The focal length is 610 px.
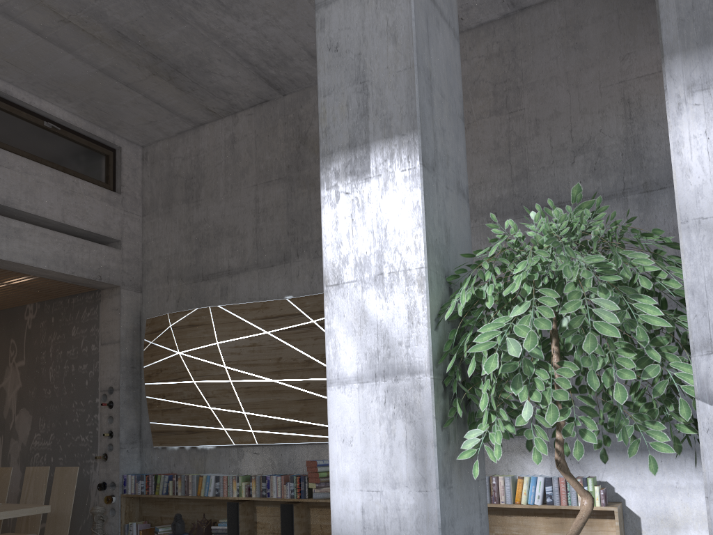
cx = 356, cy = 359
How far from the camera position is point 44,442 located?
7765 mm

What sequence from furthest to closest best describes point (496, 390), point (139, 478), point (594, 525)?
point (139, 478) → point (594, 525) → point (496, 390)

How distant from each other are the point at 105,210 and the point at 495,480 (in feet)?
17.8

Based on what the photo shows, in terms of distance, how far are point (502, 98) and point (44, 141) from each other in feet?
16.1

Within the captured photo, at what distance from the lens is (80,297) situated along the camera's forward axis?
7656mm

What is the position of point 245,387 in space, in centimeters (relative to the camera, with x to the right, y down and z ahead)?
(-118, 30, 646)

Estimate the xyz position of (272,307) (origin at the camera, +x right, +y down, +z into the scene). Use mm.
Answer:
(-889, -550, 6467)

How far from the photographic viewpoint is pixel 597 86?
16.8 feet

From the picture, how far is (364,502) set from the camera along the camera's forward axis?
2.06 meters

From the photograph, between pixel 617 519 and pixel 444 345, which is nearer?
pixel 444 345

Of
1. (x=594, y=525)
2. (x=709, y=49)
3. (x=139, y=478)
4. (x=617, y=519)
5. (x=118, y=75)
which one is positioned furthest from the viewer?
(x=139, y=478)

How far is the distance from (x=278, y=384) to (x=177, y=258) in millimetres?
2229

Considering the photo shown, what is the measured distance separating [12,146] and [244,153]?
239cm

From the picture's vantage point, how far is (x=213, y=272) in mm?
7041

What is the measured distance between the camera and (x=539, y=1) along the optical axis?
537 centimetres

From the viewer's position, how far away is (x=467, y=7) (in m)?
5.42

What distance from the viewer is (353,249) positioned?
2162 mm

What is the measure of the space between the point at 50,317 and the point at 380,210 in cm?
707

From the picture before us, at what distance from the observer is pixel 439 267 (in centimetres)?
212

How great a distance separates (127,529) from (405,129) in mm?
6266

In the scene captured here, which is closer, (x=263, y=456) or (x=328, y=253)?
(x=328, y=253)

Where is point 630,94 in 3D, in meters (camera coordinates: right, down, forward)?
(2.24, -2.16, 4.98)

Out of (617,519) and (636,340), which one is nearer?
(636,340)
